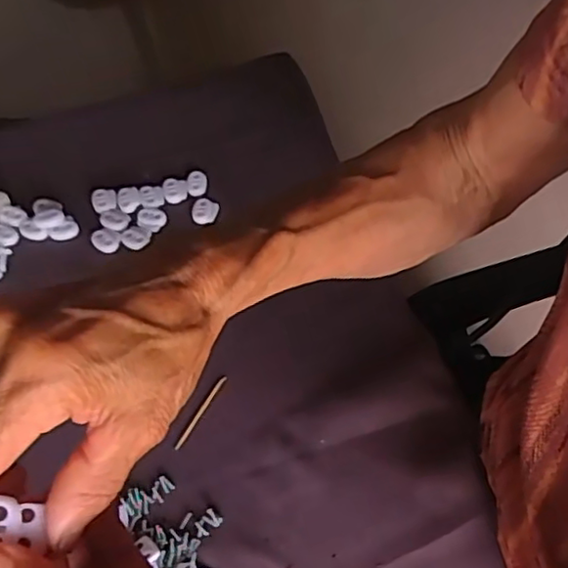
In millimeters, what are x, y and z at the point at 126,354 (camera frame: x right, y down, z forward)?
(-50, 26, 210)

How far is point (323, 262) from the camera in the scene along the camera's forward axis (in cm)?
30.5

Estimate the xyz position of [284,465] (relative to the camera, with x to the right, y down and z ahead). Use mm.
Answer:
(2, 126, 403)

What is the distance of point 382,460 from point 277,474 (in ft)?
0.237

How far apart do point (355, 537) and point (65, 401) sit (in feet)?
0.794

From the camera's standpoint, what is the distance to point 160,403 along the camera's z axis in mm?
220

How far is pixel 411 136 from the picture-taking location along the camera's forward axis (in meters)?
0.364

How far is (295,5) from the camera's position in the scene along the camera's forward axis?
4.990 ft

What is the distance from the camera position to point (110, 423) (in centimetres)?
21.2

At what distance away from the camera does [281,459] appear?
40.5 cm

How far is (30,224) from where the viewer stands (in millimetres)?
530

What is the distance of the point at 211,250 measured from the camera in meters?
0.256

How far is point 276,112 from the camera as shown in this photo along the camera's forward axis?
0.573 m

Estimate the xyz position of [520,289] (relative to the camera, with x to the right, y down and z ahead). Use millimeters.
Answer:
(195, 8, 490)
